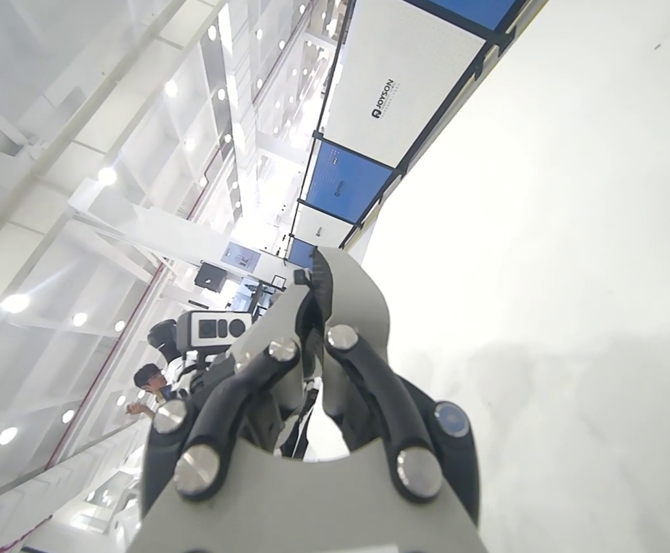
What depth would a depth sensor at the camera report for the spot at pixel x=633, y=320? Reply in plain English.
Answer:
Approximately 14 cm.
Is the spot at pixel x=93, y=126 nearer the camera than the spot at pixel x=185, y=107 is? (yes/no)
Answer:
yes
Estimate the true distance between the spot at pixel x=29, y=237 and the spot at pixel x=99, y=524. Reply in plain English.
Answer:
Best guess: 642 cm.
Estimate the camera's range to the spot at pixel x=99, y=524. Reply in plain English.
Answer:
I'd say 618 cm.
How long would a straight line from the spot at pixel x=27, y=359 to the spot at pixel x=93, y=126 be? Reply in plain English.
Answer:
I get 486 cm.
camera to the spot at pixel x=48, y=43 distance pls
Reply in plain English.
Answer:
Roughly 466 cm.
